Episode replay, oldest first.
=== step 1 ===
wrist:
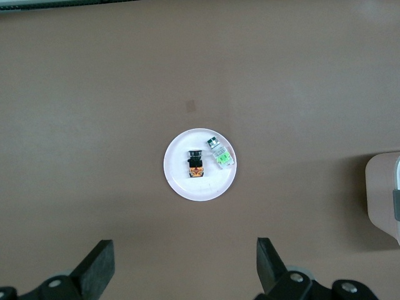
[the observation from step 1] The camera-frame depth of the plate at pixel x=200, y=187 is 631 mm.
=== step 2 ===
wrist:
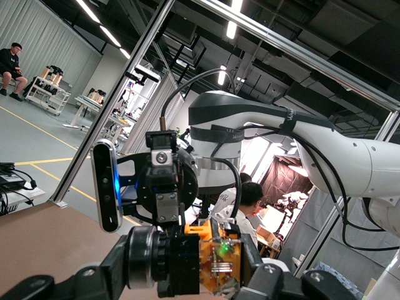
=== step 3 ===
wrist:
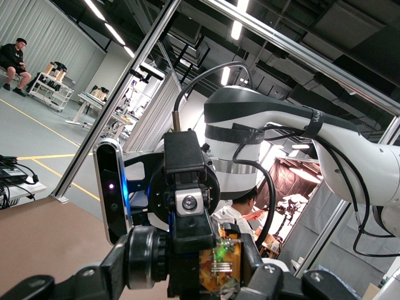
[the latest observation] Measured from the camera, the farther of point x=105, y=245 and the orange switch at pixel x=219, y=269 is point x=105, y=245.
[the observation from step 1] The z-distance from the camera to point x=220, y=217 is 635 mm.
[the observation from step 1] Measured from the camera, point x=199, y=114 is 623 mm away.
